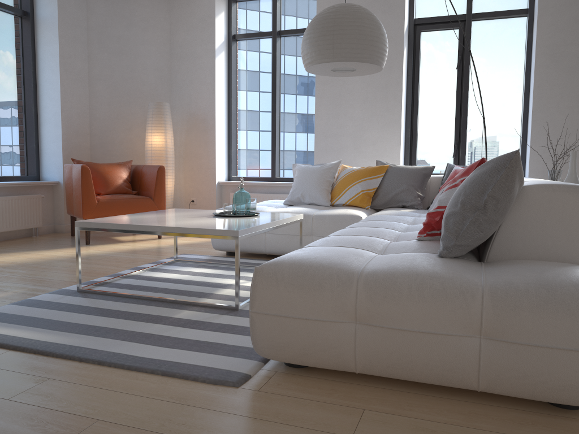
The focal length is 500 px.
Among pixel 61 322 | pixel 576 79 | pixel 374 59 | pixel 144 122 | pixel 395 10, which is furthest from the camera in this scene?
pixel 144 122

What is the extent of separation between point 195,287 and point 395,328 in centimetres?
177

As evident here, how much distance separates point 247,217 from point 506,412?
6.80 feet

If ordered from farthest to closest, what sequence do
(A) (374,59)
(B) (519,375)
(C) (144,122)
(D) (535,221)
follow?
(C) (144,122)
(A) (374,59)
(D) (535,221)
(B) (519,375)

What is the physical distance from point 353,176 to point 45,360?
10.3ft

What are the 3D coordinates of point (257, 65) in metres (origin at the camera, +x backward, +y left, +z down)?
(-6.54, 0.42, -1.97)

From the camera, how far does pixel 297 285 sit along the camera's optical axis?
1.82 metres

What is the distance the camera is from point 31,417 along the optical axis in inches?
61.1

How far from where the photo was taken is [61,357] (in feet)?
6.66

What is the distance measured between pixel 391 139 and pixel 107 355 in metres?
4.26

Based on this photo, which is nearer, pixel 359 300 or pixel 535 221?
pixel 359 300

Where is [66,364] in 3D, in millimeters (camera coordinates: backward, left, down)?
(-1970, 876, 579)

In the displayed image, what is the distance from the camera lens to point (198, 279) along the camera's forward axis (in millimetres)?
3428

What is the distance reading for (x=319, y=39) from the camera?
325 cm

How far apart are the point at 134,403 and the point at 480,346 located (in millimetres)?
1146

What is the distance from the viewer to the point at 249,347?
2.13m

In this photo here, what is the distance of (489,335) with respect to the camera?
1620mm

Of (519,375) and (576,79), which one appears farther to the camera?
(576,79)

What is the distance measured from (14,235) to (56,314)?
325cm

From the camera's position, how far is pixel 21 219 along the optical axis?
5.29m

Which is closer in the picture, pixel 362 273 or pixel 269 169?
pixel 362 273

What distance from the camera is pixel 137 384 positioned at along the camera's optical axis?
1.79m

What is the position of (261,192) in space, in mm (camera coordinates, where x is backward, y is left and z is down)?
(-6335, 354, -304)
